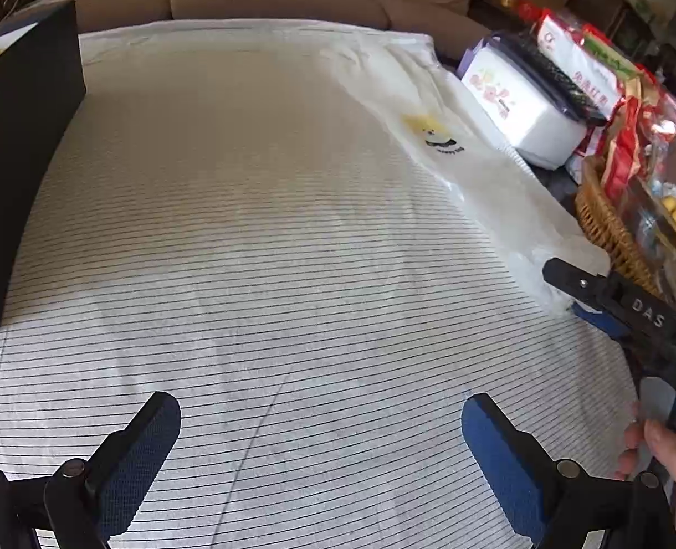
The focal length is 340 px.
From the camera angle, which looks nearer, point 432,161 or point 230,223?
point 230,223

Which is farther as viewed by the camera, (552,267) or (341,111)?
(341,111)

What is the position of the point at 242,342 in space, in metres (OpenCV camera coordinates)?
(-0.050, 0.035, 0.172)

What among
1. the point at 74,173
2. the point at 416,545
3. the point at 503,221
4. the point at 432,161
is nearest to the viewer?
the point at 416,545

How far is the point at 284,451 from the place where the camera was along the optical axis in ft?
0.486

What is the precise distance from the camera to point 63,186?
0.628ft

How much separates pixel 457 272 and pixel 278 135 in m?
0.183

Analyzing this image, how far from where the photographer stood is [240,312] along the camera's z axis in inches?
7.14

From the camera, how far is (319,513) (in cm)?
13.5

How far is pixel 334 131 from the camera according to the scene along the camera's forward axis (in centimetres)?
29.7

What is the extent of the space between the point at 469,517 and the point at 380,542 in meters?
0.056

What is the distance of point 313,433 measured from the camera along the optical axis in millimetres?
157

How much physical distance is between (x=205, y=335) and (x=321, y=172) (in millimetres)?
156

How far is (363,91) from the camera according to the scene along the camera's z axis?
35.4 centimetres

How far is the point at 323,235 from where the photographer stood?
0.226 m

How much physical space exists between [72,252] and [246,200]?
0.406ft

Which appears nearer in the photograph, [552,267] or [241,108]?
[552,267]

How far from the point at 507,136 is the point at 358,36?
0.872 ft

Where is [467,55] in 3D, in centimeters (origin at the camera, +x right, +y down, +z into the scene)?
(23.4, -39.4, 48.8)

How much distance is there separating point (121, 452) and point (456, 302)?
212 millimetres

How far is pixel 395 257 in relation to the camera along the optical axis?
0.764ft

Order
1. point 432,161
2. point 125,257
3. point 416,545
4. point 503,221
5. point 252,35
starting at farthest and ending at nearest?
point 252,35 → point 432,161 → point 503,221 → point 125,257 → point 416,545

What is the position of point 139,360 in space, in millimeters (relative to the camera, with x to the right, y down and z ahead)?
(-101, 43, 150)
